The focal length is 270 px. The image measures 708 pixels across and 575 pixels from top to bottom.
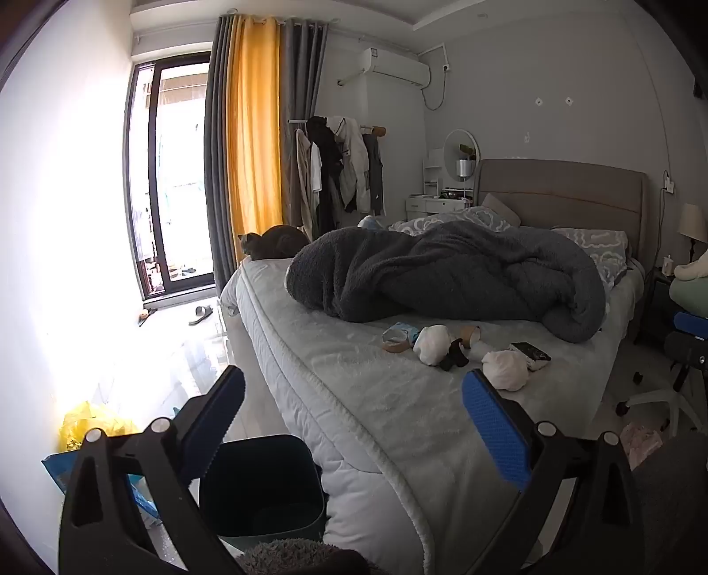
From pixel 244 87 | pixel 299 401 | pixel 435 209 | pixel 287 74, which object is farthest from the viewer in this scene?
pixel 435 209

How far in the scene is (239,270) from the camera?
1337 millimetres

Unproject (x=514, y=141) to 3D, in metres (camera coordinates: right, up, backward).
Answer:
(1.425, 1.327, -1.799)

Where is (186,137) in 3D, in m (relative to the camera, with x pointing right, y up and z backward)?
(-1.456, 1.363, -1.771)

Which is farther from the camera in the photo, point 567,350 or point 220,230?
point 220,230

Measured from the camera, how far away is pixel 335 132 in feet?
6.368

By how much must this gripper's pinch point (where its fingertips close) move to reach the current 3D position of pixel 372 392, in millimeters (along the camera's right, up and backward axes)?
(30, -107, -241)

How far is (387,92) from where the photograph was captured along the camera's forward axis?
2.287m

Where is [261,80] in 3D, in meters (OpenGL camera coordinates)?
(-0.743, 1.749, -1.642)

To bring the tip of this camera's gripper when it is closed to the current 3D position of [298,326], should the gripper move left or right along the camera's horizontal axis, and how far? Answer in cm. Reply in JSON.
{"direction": "left", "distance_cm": 11.9}

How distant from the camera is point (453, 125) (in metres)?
2.301

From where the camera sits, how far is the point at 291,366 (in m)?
0.501

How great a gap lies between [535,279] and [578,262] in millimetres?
131

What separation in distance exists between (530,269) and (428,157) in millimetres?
2610

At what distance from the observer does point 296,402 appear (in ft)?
1.557

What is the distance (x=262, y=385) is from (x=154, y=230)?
181.7 centimetres

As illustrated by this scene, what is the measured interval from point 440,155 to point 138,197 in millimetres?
2998

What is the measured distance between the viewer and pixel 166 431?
59 millimetres

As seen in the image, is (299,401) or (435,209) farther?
(435,209)

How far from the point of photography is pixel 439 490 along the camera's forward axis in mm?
219

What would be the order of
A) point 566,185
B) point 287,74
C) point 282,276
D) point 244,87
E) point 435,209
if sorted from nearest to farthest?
point 282,276 → point 566,185 → point 244,87 → point 287,74 → point 435,209

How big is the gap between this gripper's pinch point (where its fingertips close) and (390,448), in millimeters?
216

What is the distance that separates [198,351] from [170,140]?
185.8cm

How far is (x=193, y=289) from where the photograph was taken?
2071 millimetres

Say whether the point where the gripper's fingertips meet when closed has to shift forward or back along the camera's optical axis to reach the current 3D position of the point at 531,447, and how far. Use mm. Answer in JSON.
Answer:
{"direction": "back", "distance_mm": 72}

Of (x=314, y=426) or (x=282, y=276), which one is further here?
(x=282, y=276)

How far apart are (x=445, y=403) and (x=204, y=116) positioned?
2.260m
